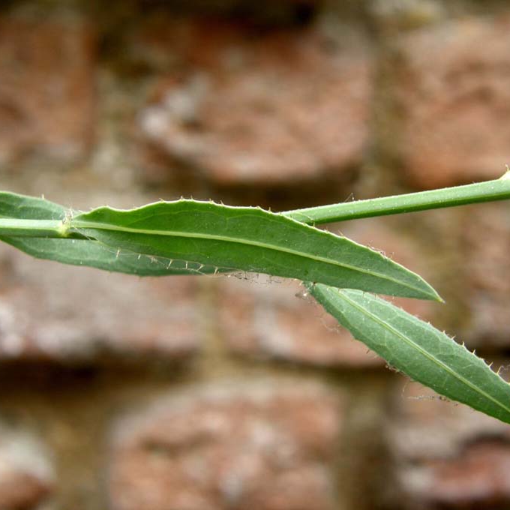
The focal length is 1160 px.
What size is the red brick at pixel x=256, y=104 along its longest edge?
A. 108mm
B. 200mm
B. 200mm
For this image, determine the depth of the red brick at pixel x=256, y=104.
A. 1072mm
B. 2053mm
A. 1072mm
